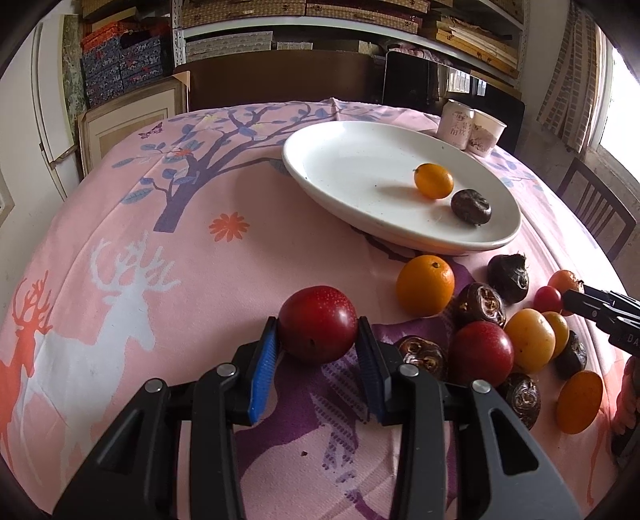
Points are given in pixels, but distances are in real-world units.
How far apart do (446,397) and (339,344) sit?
0.171 ft

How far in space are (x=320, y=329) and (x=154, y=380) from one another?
6.9 centimetres

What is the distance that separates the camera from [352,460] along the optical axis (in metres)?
0.090

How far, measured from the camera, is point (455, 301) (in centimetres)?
15.2

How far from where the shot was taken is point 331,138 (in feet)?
0.906

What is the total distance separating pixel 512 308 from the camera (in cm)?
15.0

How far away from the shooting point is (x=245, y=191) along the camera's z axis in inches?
8.65

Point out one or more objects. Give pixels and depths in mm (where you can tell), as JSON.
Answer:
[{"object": "dark water chestnut", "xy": [471, 207]}, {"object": "small orange fruit", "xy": [433, 181], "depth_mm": 205}, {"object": "dark red plum", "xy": [317, 324], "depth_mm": 102}, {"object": "chair", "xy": [595, 208]}, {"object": "white oval plate", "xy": [359, 160], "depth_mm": 268}]

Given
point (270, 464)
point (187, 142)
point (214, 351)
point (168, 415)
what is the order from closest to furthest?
point (168, 415) → point (270, 464) → point (214, 351) → point (187, 142)

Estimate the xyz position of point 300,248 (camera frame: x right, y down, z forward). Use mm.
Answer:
(-12, -11, 176)

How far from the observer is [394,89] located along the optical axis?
0.848 metres

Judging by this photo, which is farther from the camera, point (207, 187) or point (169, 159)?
point (169, 159)

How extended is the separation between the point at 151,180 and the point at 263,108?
283 millimetres

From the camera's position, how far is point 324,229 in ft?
0.625

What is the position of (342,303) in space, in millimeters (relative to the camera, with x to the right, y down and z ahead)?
(12, 18, 111)

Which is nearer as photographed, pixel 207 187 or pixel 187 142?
pixel 207 187

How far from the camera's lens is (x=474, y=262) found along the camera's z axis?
0.179 meters

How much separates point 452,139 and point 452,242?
1.159 feet
